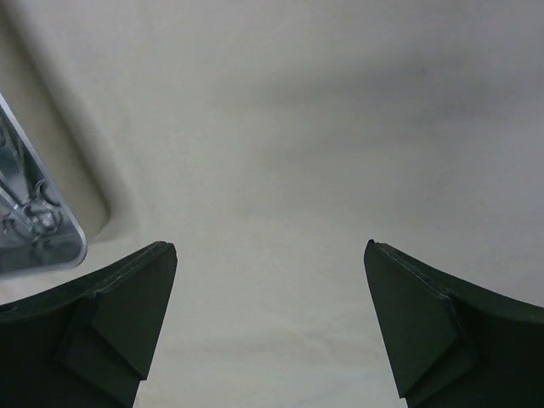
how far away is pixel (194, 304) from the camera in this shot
304 mm
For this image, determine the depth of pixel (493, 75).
188 mm
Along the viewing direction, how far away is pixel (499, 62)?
185 mm
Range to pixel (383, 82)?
198 mm
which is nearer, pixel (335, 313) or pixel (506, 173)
pixel (506, 173)
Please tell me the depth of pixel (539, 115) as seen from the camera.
195 mm
